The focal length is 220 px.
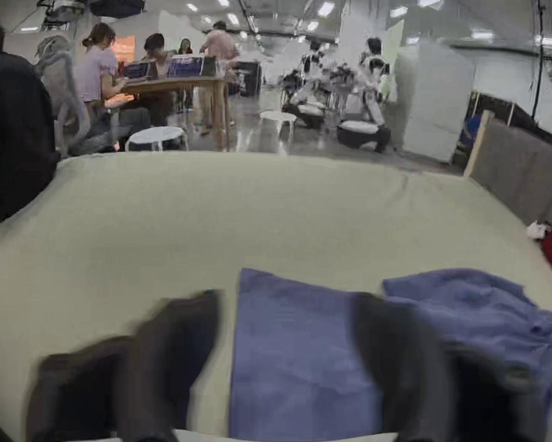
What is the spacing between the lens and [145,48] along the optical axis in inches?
56.49

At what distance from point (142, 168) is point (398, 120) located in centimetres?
328.9

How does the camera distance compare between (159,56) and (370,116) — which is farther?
(370,116)

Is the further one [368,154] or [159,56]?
[368,154]

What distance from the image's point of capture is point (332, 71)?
241.2cm

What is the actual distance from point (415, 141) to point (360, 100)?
3.295 ft

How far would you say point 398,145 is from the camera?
2.665m

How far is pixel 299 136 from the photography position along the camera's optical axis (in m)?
2.848

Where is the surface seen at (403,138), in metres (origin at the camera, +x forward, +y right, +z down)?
(2.514, 1.769, -1.124)

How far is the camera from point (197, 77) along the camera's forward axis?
124.7cm

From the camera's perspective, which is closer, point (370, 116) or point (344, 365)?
point (344, 365)

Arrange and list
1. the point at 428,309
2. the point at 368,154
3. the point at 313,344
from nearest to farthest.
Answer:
the point at 313,344 < the point at 428,309 < the point at 368,154

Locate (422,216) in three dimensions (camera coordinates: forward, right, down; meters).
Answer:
(0.474, 0.375, -0.004)

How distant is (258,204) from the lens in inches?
18.39

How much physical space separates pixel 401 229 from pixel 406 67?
129.54 inches

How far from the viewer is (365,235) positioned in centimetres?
40.2

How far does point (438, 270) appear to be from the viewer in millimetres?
323

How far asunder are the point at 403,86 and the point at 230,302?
350.1cm

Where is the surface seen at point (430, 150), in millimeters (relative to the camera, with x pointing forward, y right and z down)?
(2504, 2253, -993)

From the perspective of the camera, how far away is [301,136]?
2.851 m

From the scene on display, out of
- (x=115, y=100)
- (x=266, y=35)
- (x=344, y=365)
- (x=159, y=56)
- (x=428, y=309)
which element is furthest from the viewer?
(x=266, y=35)

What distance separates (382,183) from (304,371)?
592mm

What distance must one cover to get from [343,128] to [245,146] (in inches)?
50.24
